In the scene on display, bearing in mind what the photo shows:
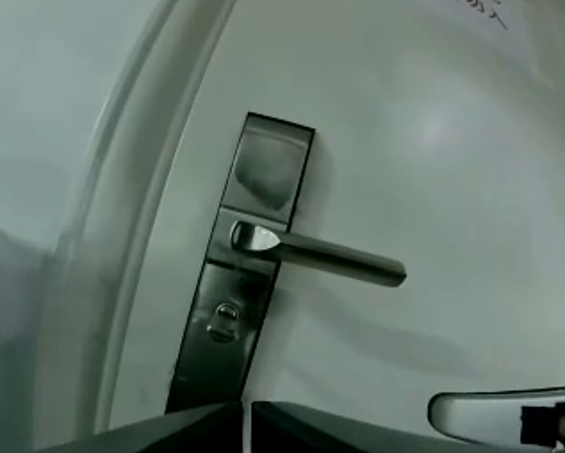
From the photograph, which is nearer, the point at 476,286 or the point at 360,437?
the point at 360,437

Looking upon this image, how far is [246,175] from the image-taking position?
248 mm

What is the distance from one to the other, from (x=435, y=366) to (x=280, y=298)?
18.3cm

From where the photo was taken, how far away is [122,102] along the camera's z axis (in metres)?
0.268

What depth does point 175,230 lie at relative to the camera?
0.792ft

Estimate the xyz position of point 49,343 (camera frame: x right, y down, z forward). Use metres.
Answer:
(-0.260, 0.125, 0.214)

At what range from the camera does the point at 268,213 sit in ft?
0.801

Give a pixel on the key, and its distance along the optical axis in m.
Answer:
(225, 327), 0.224 m

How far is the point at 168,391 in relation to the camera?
8.39 inches

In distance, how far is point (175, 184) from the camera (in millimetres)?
249

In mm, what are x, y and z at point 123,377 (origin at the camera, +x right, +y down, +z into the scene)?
(-158, 150, 214)

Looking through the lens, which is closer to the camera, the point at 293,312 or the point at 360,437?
the point at 360,437

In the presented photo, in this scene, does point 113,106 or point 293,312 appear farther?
point 113,106

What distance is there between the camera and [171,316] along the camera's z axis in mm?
227

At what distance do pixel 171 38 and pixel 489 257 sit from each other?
0.442 meters

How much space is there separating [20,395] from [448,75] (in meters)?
0.689

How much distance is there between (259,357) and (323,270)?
4.35 inches

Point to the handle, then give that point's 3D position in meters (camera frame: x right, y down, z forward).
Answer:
(316, 252), at (0.024, 0.018, 0.187)

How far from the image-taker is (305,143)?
26.3cm
